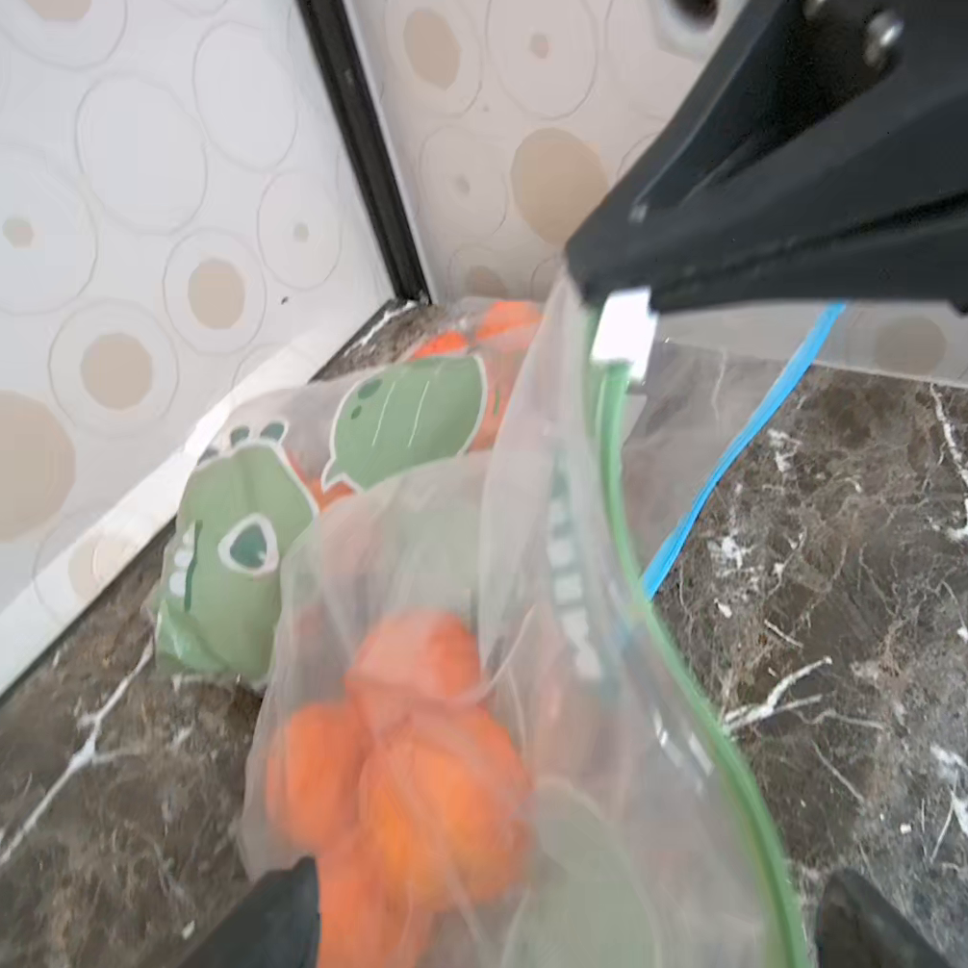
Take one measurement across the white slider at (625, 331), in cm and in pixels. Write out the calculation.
Real size ≈ 1.5 cm
Opposite edges: (618, 362), (637, 289)
Size in the image = √((637 - 618)² + (362 - 289)²) = 75 px
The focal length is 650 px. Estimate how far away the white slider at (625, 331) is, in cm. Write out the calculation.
Distance from the camera = focal length · real size / size in the image = 650 · 1.5 / 75 = 13.0 cm
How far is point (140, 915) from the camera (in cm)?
35.6
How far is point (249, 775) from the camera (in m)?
0.389
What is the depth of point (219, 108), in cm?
54.7
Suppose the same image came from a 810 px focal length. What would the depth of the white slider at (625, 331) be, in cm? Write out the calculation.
Distance from the camera = focal length · real size / size in the image = 810 · 1.5 / 75 = 16.2 cm
